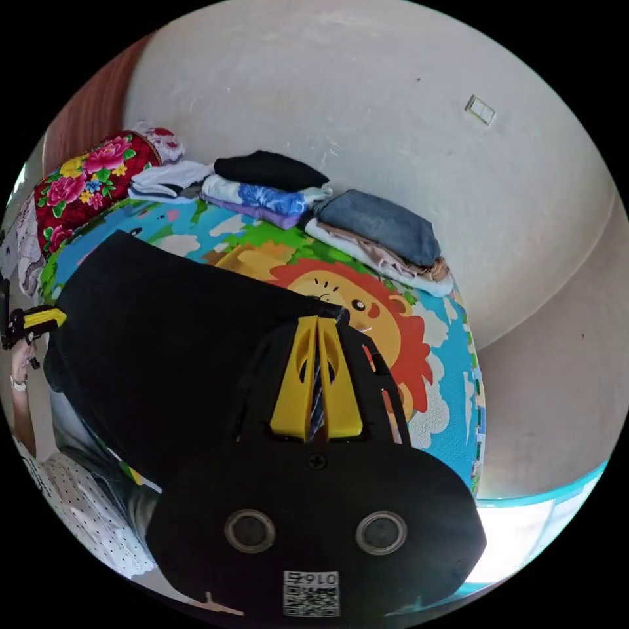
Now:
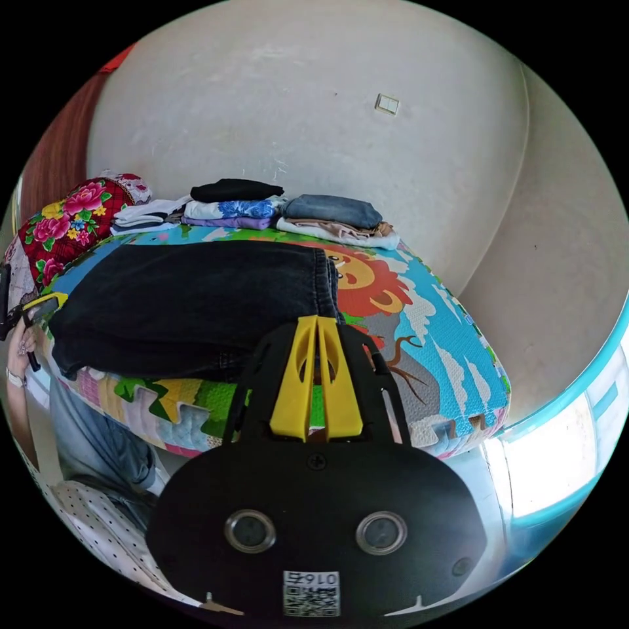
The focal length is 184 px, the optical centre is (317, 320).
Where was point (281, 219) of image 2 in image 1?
[313, 221]
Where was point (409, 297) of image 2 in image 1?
[427, 396]
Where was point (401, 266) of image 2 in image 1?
[440, 331]
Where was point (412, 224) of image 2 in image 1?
[470, 258]
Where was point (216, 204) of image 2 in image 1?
[237, 187]
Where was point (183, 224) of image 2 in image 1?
[200, 200]
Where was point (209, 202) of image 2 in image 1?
[232, 182]
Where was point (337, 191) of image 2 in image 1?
[394, 195]
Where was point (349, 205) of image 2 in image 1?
[404, 222]
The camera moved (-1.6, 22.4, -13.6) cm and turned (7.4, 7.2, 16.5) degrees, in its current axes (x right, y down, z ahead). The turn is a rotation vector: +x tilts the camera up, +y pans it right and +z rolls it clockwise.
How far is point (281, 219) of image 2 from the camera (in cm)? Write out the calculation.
Match in image 1: (313, 221)
Lens distortion: too large to triangulate
Depth ~ 78.3 cm
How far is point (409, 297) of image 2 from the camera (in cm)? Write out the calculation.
Match in image 1: (427, 396)
Lens distortion: too large to triangulate
Depth ~ 51.7 cm
